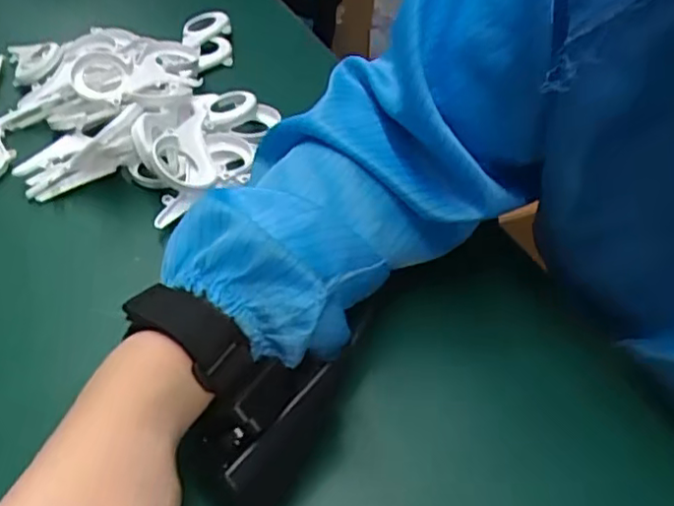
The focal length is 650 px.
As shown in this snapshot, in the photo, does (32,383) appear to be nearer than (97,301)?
Yes

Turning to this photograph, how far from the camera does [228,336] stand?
0.267 metres

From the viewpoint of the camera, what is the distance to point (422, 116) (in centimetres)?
31.0

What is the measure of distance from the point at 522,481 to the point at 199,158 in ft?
0.917

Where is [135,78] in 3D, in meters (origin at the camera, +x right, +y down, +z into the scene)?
(-0.156, -0.135, 0.496)

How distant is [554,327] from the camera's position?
0.362 m

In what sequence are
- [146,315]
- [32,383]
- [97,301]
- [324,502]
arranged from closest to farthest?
[146,315] < [324,502] < [32,383] < [97,301]

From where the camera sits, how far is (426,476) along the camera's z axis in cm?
30.7

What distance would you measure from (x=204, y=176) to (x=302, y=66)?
0.291 meters

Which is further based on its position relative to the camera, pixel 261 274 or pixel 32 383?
pixel 32 383

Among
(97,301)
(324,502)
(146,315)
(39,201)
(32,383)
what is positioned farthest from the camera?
(39,201)

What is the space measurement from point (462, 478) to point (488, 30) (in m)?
0.205

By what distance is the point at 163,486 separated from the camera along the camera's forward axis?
0.732ft

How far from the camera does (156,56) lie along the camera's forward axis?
52.9 centimetres

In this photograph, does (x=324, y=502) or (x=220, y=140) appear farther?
(x=220, y=140)

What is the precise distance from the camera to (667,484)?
30.6 cm

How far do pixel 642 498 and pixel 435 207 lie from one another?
16.3cm

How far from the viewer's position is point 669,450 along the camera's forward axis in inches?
12.47

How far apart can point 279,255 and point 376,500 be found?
4.72 inches

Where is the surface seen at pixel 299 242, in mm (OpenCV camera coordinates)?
(-17, -5, 298)

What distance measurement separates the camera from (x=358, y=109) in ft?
1.139

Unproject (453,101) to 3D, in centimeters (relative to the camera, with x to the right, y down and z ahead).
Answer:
(5.5, -7.3, 31.6)

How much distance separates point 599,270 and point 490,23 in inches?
5.47
